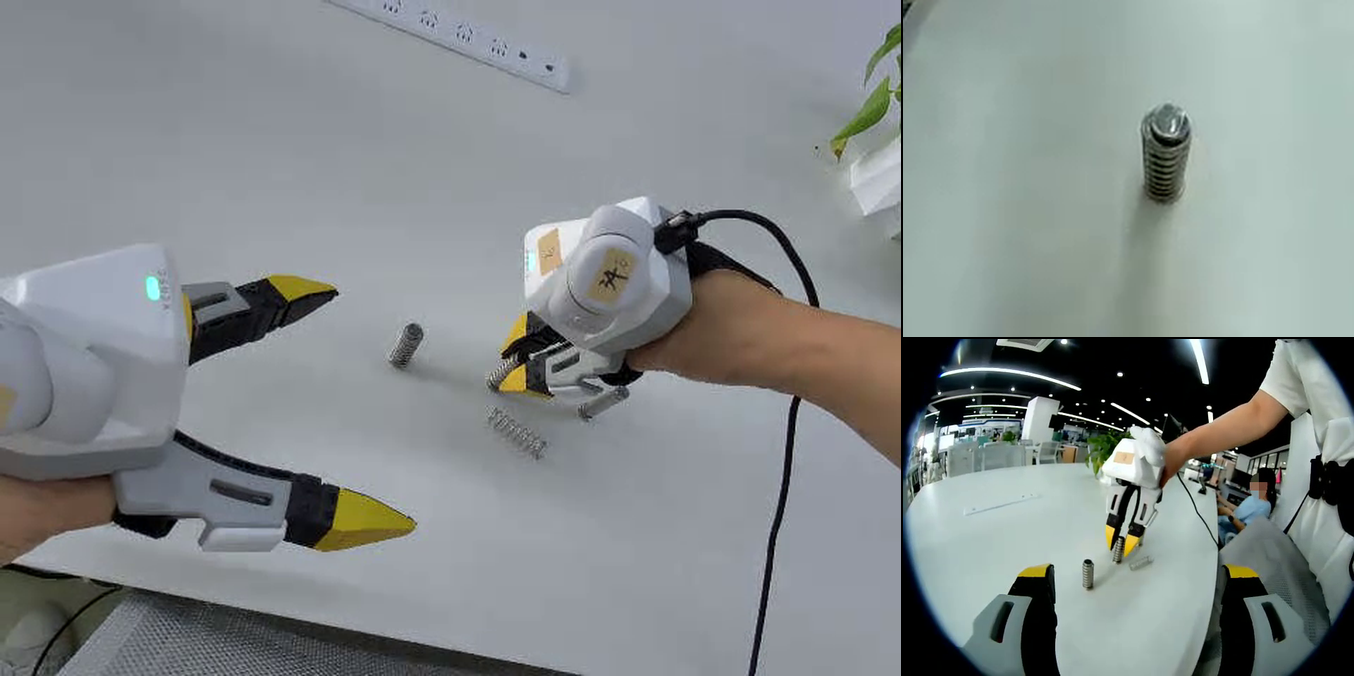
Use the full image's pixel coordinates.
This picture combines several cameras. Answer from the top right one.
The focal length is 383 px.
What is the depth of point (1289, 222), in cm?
15.9
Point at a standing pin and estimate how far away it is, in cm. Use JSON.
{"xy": [1167, 152], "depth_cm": 11.5}
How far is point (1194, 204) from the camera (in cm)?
16.3
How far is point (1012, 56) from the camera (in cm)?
19.1
